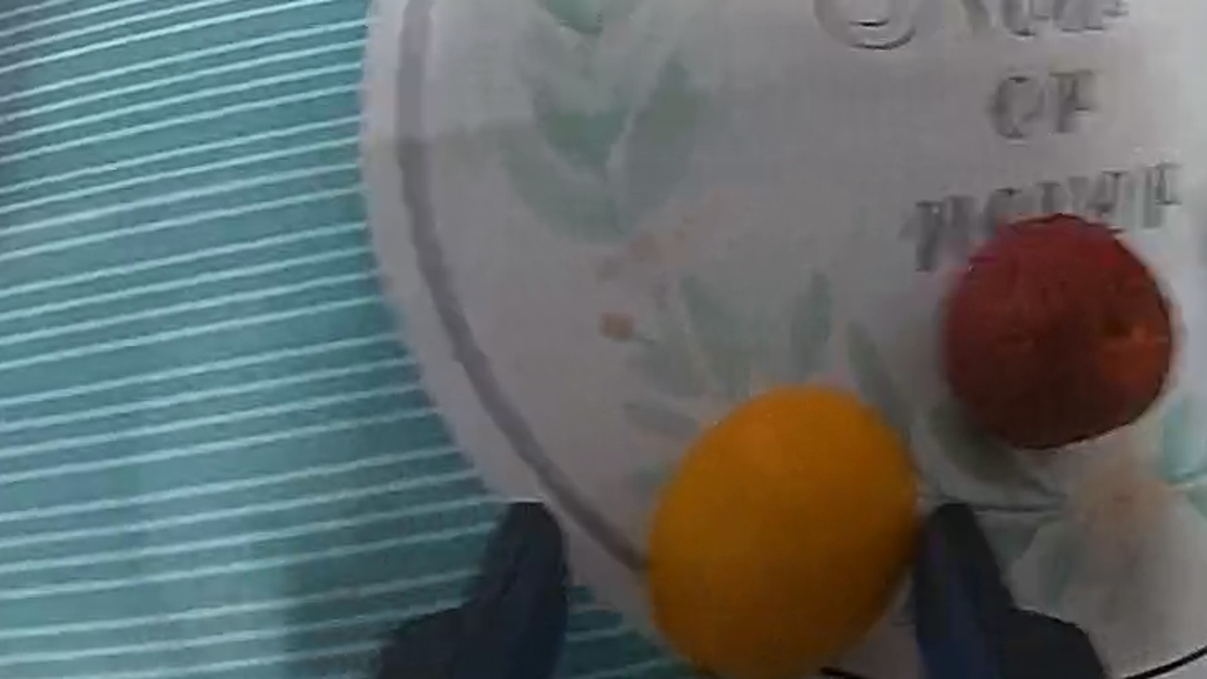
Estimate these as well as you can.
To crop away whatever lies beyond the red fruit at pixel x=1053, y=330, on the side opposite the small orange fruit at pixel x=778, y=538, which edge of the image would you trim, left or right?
right
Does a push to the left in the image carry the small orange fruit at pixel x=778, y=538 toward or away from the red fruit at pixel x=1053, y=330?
away from
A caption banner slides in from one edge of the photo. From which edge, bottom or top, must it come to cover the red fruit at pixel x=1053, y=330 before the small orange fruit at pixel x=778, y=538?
top
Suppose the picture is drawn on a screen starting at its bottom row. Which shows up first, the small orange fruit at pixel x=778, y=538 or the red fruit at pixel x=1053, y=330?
the small orange fruit
